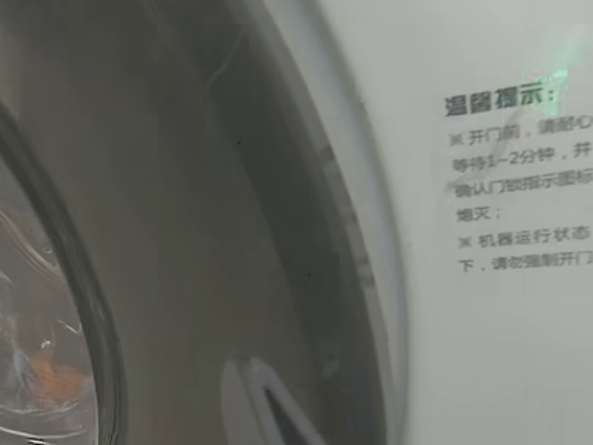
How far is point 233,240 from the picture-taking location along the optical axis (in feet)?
0.56

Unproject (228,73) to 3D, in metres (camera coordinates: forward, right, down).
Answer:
(0.163, -0.016, -0.033)

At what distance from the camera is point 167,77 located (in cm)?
16.4

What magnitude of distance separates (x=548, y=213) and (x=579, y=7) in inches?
1.77

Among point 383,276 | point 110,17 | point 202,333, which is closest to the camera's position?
point 110,17

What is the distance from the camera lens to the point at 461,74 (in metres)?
0.18

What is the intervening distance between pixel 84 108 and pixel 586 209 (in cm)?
11.8

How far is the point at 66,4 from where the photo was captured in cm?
16.2

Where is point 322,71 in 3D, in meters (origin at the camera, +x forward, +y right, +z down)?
(0.195, 0.005, -0.038)

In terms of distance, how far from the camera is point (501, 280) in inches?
7.84

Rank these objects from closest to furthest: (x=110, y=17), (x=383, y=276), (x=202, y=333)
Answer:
(x=110, y=17) < (x=202, y=333) < (x=383, y=276)

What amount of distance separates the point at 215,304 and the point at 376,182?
0.177 feet

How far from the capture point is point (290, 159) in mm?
168

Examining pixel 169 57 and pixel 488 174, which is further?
pixel 488 174

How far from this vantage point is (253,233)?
0.17m

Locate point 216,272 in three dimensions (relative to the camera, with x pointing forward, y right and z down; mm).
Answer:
(176, -19, 12)

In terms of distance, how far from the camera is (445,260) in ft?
0.66

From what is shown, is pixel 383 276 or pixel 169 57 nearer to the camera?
pixel 169 57

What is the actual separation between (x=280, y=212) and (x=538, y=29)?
65 millimetres

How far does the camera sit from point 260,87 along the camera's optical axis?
6.46 inches

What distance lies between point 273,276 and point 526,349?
2.87 inches

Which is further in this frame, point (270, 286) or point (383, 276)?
point (383, 276)

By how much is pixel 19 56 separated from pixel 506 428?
165 millimetres
